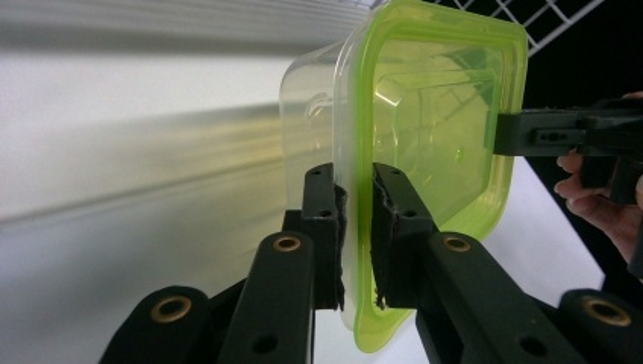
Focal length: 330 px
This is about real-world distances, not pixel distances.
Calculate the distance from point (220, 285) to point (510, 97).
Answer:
18.8 cm
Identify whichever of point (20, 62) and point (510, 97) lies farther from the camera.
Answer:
Point (510, 97)
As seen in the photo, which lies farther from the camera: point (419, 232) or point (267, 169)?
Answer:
Point (267, 169)
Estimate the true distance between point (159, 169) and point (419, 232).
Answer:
12.8 cm
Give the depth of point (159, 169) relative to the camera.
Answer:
15.5 cm
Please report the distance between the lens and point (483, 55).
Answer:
17.8 cm
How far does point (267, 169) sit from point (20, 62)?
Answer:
12.4 cm
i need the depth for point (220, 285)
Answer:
15.9 cm
